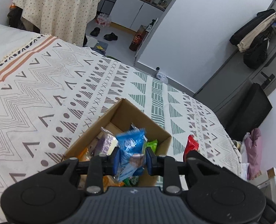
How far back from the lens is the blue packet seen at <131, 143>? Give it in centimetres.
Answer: 13.5 cm
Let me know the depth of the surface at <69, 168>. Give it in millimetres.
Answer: 75 mm
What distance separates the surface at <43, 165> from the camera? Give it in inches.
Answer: 8.6 in
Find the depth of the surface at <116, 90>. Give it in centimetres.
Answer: 48.4 cm
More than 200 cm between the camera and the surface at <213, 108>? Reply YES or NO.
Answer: NO
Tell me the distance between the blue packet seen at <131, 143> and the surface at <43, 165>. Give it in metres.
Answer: 0.224 m
